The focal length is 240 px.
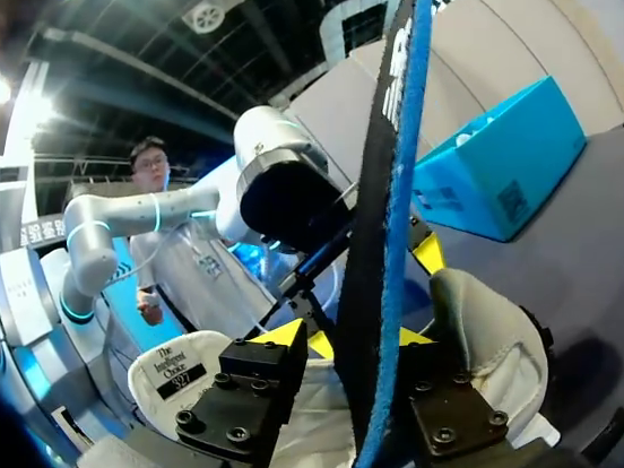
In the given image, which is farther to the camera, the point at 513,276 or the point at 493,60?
the point at 493,60

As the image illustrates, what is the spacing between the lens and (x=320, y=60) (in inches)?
186.87

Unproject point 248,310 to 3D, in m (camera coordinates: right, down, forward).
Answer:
(-0.277, 0.321, 0.954)

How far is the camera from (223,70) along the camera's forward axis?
12.526 ft

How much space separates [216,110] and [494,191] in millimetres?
5893

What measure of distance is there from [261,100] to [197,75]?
78.84 inches

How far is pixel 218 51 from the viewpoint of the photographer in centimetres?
328.3

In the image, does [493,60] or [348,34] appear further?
[348,34]

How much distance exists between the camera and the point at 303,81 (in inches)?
200.95

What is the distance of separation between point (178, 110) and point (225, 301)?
4.95m

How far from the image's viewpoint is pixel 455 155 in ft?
0.77

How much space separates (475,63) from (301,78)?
479.1cm

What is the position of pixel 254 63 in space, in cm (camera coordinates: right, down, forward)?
(-136.3, -363.2, 409.2)

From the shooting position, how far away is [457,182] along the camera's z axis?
27.5cm

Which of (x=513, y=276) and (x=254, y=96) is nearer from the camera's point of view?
(x=513, y=276)

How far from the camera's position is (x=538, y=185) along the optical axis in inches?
8.24

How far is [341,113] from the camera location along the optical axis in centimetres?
168.3

